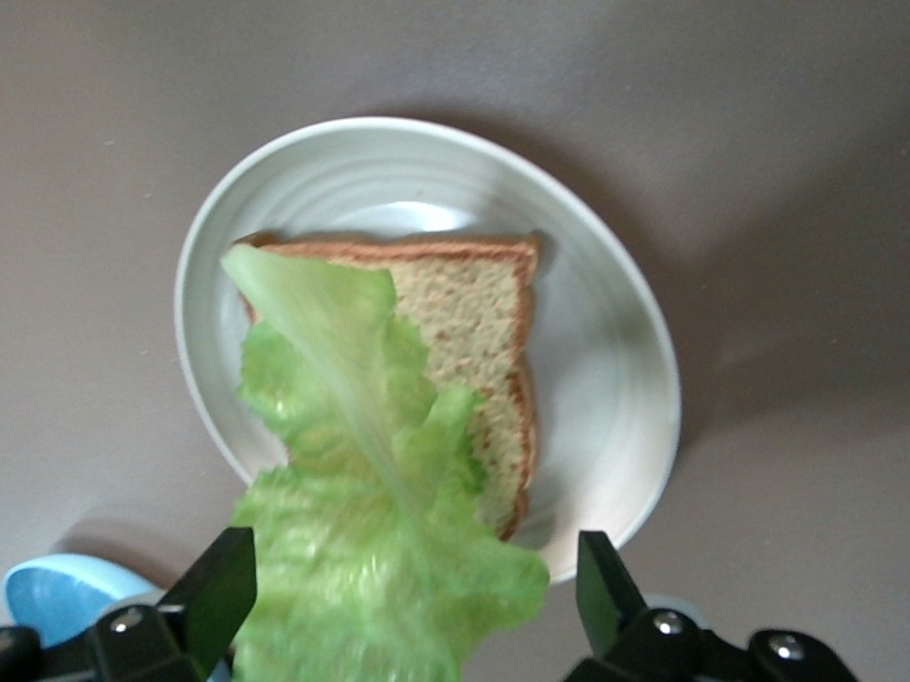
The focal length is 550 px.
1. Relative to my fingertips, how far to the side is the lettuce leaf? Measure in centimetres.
left: 0.8
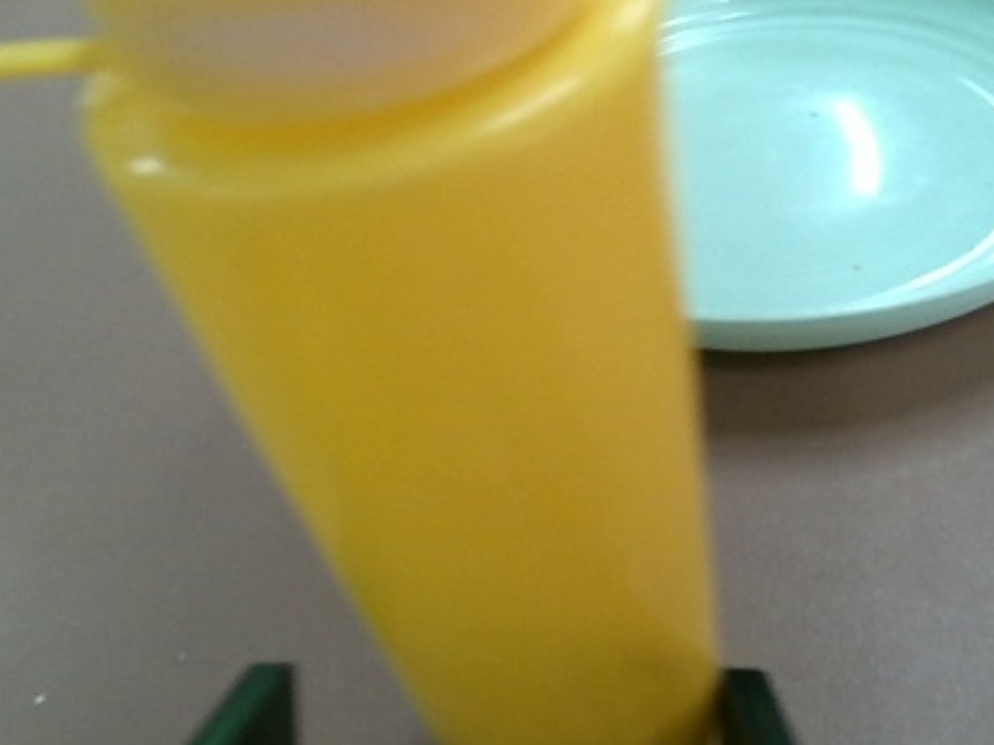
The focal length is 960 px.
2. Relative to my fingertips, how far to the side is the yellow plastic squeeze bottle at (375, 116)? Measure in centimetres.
left: 0.6
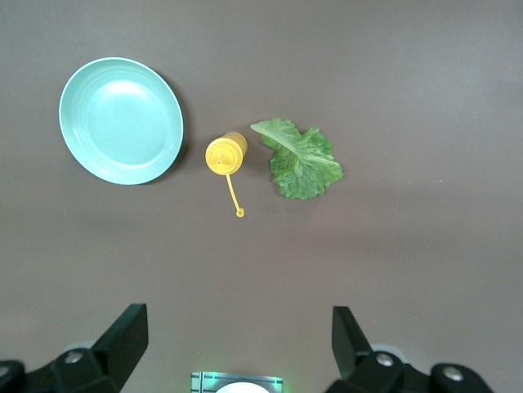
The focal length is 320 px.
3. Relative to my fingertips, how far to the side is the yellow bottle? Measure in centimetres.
left: 3.3
